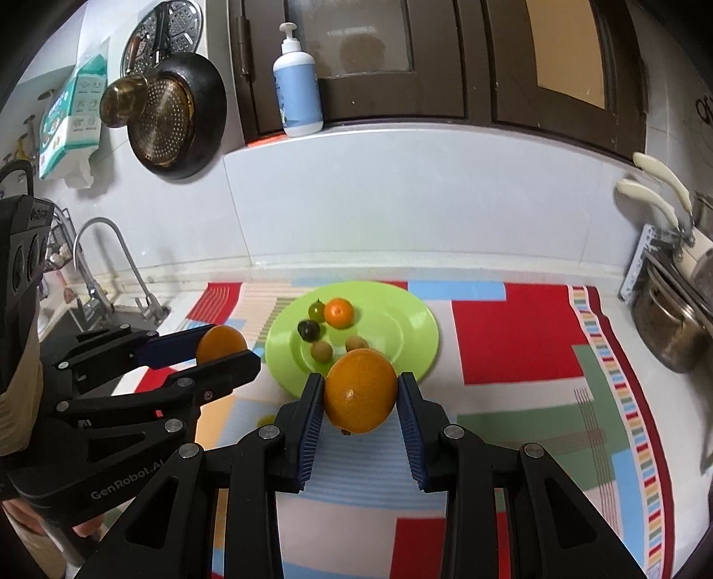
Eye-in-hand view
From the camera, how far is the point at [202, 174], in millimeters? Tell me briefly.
From the lens, the point at [202, 174] is about 358 mm away.
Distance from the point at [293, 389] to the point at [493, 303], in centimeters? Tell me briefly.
The Euclidean distance from the point at [493, 303] to the point at [293, 389] measures 30.3 cm.
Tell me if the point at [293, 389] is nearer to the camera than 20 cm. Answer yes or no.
no
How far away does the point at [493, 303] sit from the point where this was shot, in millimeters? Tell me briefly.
The z-distance from the camera to the point at [493, 303] is 378 mm.
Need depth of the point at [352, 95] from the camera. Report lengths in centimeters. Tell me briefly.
From the lens, the point at [352, 95] is about 32.3 cm away.
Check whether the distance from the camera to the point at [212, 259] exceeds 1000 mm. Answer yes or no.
no
